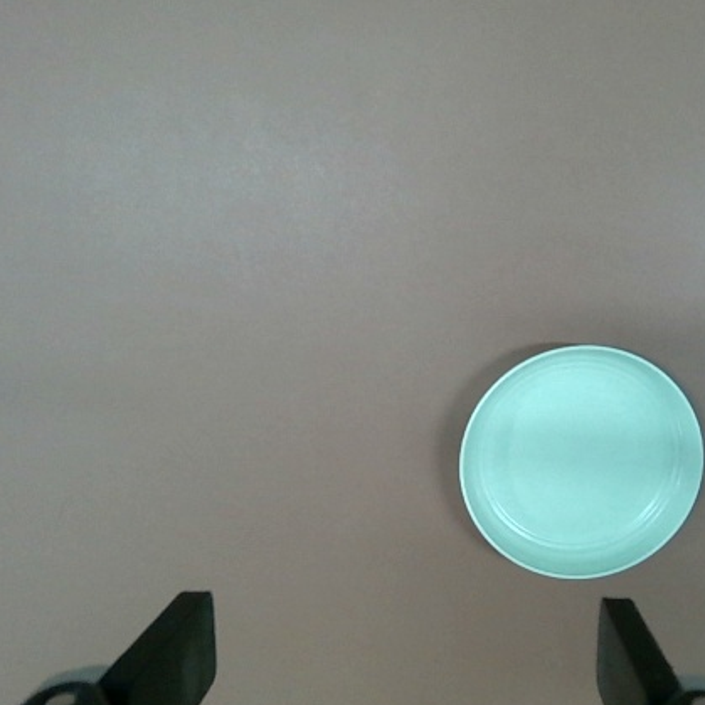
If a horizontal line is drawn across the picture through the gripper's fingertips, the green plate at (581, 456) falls above it.
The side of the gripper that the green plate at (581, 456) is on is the right.
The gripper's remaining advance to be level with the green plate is 15.3 inches.
